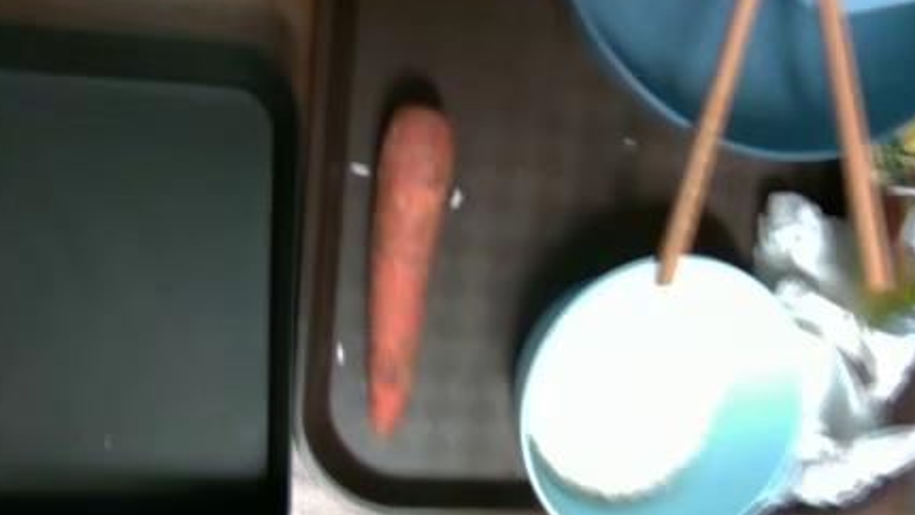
Reading the image from its top edge downward, does the wooden chopstick seen at column 679, row 230 come before the carrot seen at column 416, row 145?
[A] yes [B] no
Answer:
[B] no
If the items were listed from top to bottom as they appear in the image, would the wooden chopstick seen at column 679, row 230 come before the carrot seen at column 416, row 145?
[A] yes [B] no
Answer:
[B] no
If I tell you to grab whichever is farther left in the image, which do you take, the carrot seen at column 416, row 145 or the wooden chopstick seen at column 679, row 230?
[A] the wooden chopstick [B] the carrot
Answer:
[B] the carrot
After the wrist spins the camera 180 degrees about its viewing axis, where does the wooden chopstick seen at column 679, row 230 appear, left or right?
[A] right [B] left
Answer:
[B] left
